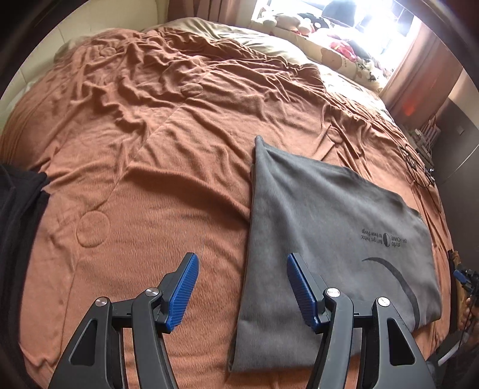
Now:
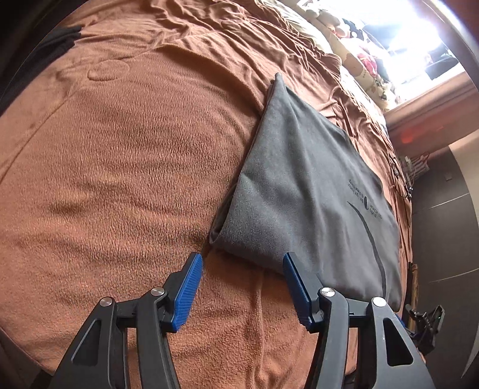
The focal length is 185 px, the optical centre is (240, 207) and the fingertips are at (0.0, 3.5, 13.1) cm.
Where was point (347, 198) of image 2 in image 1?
[361, 257]
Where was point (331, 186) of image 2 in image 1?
[339, 264]
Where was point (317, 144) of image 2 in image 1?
[318, 216]
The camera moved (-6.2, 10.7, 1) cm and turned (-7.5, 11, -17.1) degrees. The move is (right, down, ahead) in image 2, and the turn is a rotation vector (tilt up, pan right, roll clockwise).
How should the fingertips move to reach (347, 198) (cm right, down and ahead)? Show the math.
Match in image 1: (361, 257)
Lens distortion: too large to triangulate
Depth by eye ≈ 27.3 cm
Right of the camera ≈ 17.9 cm
Down from the camera ≈ -1.5 cm
From the fingertips = (right, down, depth) − fingertips = (17.9, -1.5, 27.3) − (0.0, 3.5, 13.1) = (17.9, -5.0, 14.2) cm
Between the fingers? no
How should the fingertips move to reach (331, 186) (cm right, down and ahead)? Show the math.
Match in image 1: (339, 264)
Lens distortion: too large to triangulate
Depth by eye ≈ 24.2 cm
Right of the camera ≈ 13.0 cm
Down from the camera ≈ -3.0 cm
From the fingertips = (right, down, depth) − fingertips = (13.0, -3.0, 24.2) − (0.0, 3.5, 13.1) = (13.0, -6.5, 11.1) cm
Between the fingers? no
